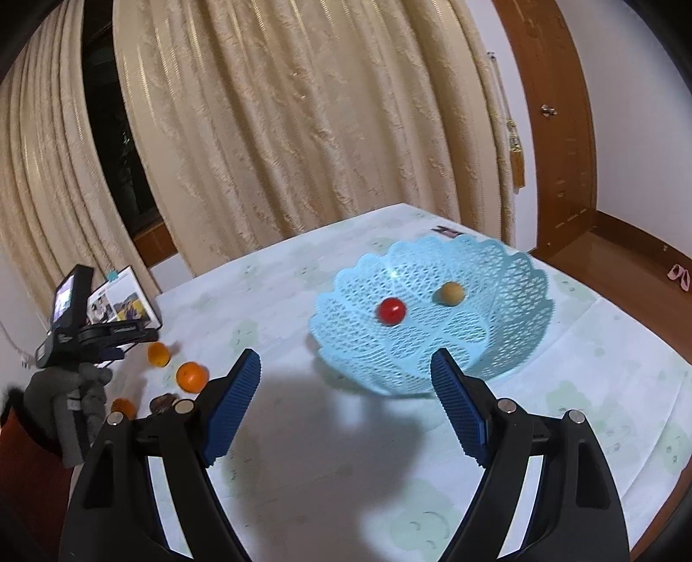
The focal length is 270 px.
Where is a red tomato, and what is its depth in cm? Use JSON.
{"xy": [390, 311], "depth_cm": 26.6}
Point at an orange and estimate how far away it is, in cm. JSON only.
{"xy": [190, 377], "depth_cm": 25.3}
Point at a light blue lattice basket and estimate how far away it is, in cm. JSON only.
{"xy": [503, 317], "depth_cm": 22.0}
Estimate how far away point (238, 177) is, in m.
0.698
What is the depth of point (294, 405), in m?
0.223
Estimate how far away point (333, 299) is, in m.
0.268
